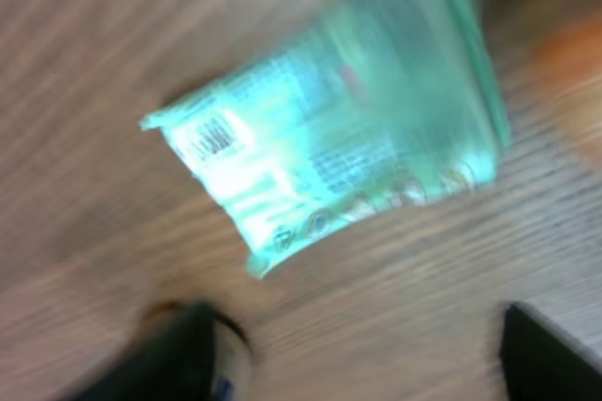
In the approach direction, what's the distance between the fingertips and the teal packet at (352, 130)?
Looks like 7.9 cm.
